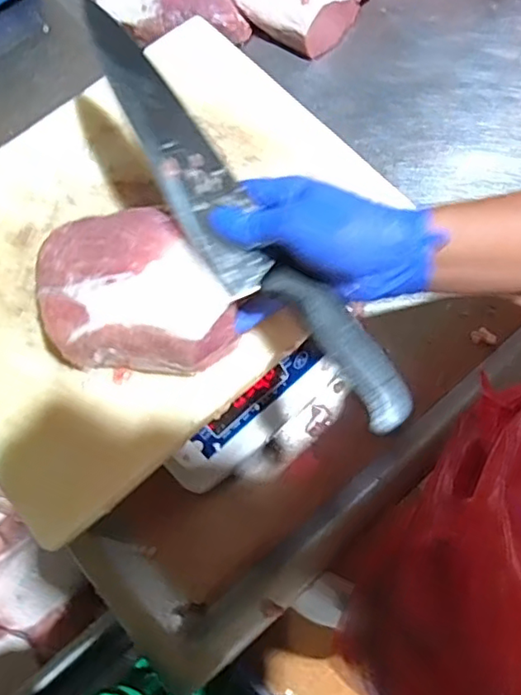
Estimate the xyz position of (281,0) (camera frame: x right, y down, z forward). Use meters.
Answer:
(0.028, -0.440, 0.730)

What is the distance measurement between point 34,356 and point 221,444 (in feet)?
0.58

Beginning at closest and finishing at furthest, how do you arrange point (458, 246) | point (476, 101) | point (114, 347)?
point (458, 246), point (114, 347), point (476, 101)

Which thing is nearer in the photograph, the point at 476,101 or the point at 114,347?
the point at 114,347

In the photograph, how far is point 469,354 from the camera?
617 millimetres

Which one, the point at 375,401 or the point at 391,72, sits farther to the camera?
the point at 391,72

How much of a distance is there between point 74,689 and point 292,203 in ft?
3.37

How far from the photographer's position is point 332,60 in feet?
2.45

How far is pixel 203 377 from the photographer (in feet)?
1.44

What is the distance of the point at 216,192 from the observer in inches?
15.36

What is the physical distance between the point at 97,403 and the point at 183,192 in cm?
16.8

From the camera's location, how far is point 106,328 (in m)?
0.40

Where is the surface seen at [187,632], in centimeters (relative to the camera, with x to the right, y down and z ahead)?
(-6.5, 25.7, 53.5)

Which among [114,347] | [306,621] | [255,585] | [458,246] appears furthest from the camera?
[306,621]

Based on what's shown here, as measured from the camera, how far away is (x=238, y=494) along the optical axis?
1.948ft

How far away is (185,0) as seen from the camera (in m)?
0.73

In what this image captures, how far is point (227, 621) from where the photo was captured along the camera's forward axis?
544 mm

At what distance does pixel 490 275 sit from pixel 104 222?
267mm

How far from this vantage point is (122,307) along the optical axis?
1.298ft

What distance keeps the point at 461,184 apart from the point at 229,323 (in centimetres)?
42.5

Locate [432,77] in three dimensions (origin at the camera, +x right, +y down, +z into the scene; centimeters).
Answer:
(22.3, -35.1, 73.6)

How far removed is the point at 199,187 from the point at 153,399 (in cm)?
15.8

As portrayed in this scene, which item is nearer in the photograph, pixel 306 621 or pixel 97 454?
pixel 97 454
